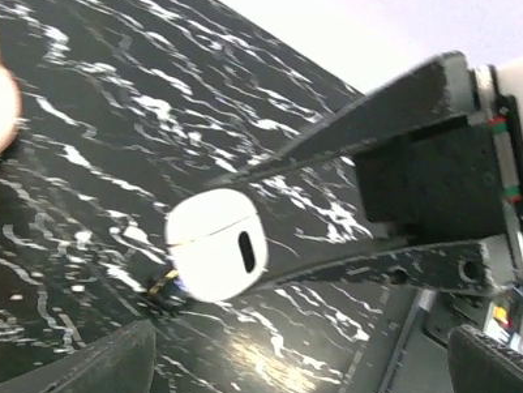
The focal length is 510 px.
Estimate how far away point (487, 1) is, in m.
0.676
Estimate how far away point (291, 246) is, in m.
0.565
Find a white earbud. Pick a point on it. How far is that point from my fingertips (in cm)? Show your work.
Where the fingertips would meet: pixel (299, 336), depth ≈ 14.9 cm
White earbud: pixel (215, 235), depth ≈ 20.4 cm
Forward = object depth − fingertip depth = 20.4 − 14.9 = 5.5 cm
Right of the fingertips ≈ -3.4 cm
Down from the fingertips ≈ -3.3 cm
Total distance = √(forward² + right² + down²) = √(5.5² + (-3.4)² + (-3.3)²) = 7.3 cm
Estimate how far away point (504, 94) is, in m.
0.178
